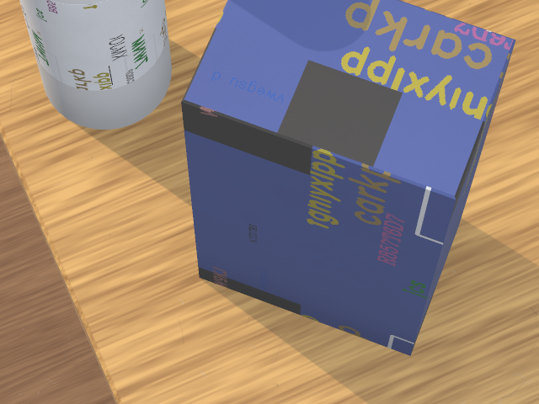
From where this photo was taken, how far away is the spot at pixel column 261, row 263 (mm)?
663 mm

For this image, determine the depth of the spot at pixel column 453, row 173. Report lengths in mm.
537 mm

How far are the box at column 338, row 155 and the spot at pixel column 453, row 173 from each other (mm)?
39 mm

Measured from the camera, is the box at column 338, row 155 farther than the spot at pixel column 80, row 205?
No

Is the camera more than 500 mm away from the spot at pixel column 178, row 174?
Yes

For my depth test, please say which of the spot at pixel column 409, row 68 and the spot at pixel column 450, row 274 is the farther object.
The spot at pixel column 450, row 274

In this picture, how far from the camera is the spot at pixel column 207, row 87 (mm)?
549 mm

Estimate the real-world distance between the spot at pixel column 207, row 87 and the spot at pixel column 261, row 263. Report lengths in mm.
132 mm

